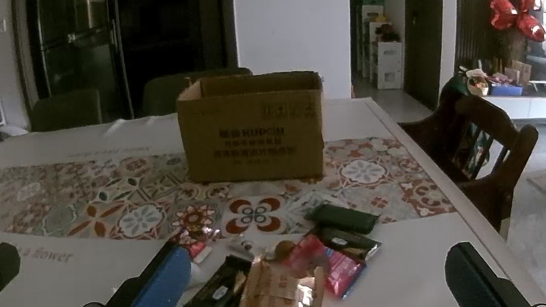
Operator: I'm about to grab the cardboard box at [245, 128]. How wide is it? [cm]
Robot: 22.3
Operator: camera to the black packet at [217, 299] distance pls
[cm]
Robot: 27.4
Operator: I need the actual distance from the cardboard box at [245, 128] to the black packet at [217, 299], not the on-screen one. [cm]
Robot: 26.9
